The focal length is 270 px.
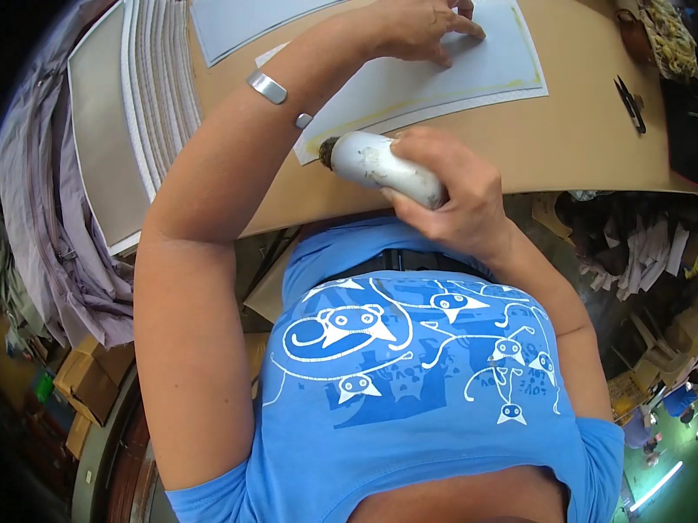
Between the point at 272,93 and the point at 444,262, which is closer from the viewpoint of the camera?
the point at 272,93

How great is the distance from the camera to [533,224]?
98.4cm

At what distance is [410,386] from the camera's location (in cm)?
14.3

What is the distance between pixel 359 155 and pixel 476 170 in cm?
8.4

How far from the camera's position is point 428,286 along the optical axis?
18.4 centimetres

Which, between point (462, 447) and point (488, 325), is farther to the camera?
point (488, 325)

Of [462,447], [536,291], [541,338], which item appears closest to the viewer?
[462,447]

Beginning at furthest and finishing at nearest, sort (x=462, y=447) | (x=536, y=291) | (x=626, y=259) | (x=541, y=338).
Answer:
(x=626, y=259), (x=536, y=291), (x=541, y=338), (x=462, y=447)

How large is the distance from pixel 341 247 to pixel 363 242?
2.7 cm

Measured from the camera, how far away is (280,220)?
0.283m

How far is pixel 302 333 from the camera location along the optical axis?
16.9cm

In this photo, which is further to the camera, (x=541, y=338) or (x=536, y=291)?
(x=536, y=291)

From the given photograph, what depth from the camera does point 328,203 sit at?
27.2cm

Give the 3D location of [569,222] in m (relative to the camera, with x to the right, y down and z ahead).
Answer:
(0.712, -0.142, 0.649)

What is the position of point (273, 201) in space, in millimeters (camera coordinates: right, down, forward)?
(-85, -67, 284)

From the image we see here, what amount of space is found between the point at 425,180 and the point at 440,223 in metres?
0.033

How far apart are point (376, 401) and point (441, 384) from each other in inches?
1.62

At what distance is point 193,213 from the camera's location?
0.429 feet

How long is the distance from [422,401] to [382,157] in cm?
16.3

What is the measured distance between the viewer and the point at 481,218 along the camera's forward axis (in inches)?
6.22

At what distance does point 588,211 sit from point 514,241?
734 millimetres

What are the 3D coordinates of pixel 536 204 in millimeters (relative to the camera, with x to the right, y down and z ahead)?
(799, -262, 932)

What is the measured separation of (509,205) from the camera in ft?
2.998
